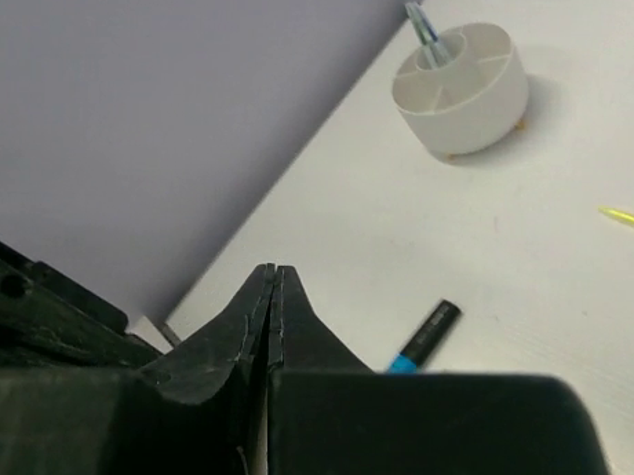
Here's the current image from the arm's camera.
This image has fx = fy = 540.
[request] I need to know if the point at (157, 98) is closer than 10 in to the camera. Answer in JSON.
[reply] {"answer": false}
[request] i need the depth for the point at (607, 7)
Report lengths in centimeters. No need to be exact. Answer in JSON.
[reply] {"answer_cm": 68}
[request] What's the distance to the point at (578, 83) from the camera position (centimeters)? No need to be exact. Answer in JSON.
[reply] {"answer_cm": 64}
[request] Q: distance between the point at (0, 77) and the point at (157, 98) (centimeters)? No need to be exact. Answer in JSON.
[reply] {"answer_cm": 20}
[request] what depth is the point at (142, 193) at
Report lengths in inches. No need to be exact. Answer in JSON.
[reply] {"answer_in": 31}
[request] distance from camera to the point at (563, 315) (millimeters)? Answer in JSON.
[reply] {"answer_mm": 500}
